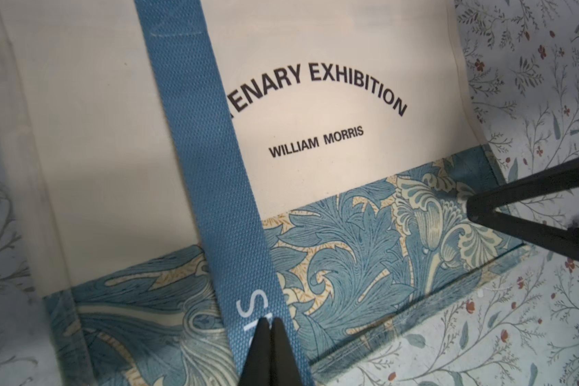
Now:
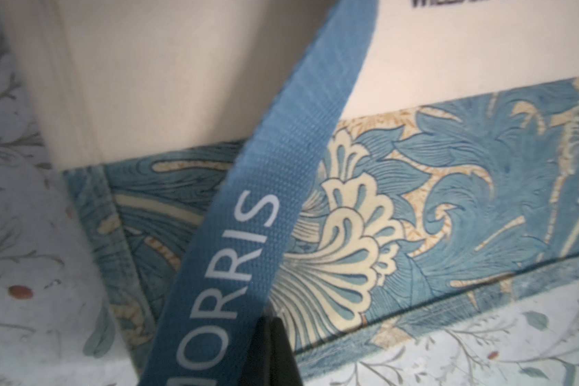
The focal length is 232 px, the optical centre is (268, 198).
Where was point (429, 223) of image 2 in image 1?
[314, 286]
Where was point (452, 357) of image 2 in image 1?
[360, 385]
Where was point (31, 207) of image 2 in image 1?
[15, 322]
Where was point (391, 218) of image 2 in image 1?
[284, 287]
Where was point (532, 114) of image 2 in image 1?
[366, 203]
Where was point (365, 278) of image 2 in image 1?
hidden
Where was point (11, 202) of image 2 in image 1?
[0, 320]
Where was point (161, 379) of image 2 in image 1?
out of view
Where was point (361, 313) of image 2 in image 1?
hidden
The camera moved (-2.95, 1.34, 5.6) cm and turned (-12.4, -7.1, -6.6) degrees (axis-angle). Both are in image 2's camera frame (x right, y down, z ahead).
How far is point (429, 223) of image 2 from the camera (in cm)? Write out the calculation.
In image 1: (314, 286)
Lens distortion: small
Without the rotation = (314, 286) rotated by (12.4, 7.1, 6.6) degrees = (334, 240)
Disparity in x = 334 − 429 = -95 px
Pixels from centre = 334 − 268 = 66 px
Depth = (focal length × move right − pixels from centre × move ahead) / disparity = (232 × (-2.95) − 66 × 5.6) / (-95) = (-684.4 − 369.6) / (-95) = -1054 / (-95) = 11.1 cm
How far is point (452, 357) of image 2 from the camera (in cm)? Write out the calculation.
In image 1: (360, 385)
Lens distortion: small, but non-square pixels can throw off triangulation
Depth ≈ 13.7 cm
